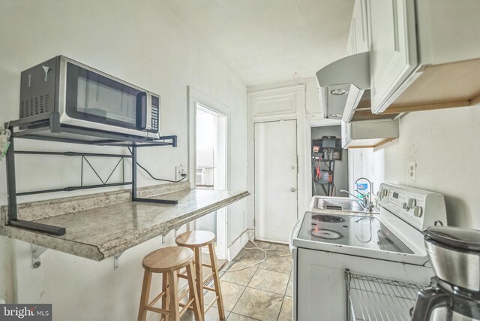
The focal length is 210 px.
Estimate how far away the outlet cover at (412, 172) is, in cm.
132.1
